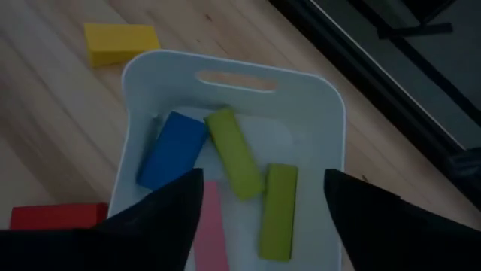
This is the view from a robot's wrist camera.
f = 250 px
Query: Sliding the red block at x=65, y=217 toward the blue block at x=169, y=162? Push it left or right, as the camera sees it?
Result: right
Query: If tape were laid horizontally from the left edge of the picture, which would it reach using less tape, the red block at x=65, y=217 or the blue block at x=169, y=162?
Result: the red block
